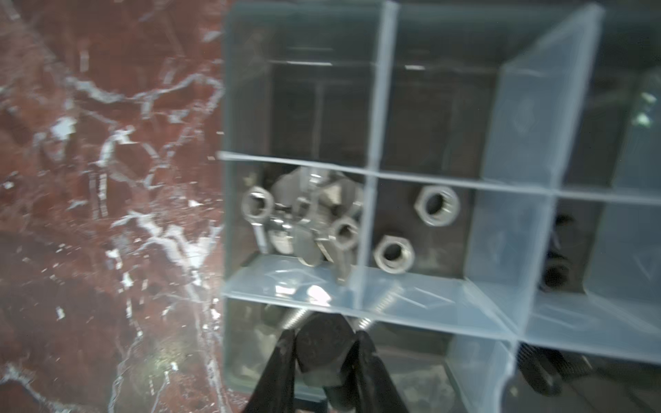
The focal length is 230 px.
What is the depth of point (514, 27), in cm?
10.1
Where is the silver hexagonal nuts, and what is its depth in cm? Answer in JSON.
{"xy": [437, 206], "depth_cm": 15.0}
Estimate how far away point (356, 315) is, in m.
0.113
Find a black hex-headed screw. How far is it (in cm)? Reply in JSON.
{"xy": [322, 358], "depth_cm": 8.1}
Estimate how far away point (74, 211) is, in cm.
19.5
